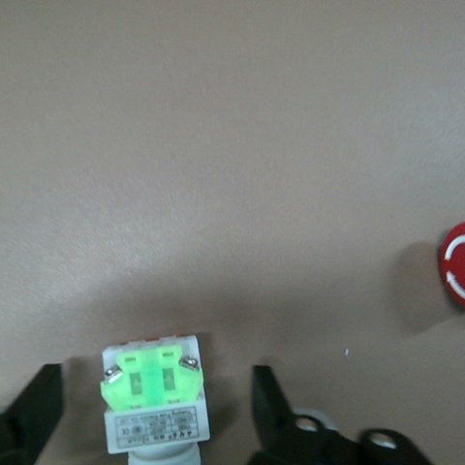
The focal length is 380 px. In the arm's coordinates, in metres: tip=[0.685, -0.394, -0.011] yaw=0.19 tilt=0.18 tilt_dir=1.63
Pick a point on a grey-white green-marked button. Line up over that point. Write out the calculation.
Grey-white green-marked button: at (153, 393)
Where the gripper would land: (157, 378)
Offset right in the picture ~ -0.001 m
Offset up in the picture ~ 0.002 m
Picture right, in the arm's axes = (cos(yaw), sin(yaw)) = (cos(0.19), sin(0.19)) = (0.982, 0.189)
Picture up, in the arm's axes = (-sin(yaw), cos(yaw)) = (-0.189, 0.982)
Move = offset right * picture right + offset up * picture up = -0.001 * (0.982, 0.189) + 0.002 * (-0.189, 0.982) = (-0.001, 0.002) m
Goal = tip + move = (0.685, -0.394) + (-0.001, 0.002) = (0.684, -0.392) m
Distance to move = sqrt((-0.001)**2 + 0.002**2) = 0.002 m
Lined up already (within 0.02 m)? 0.002 < 0.02, so yes
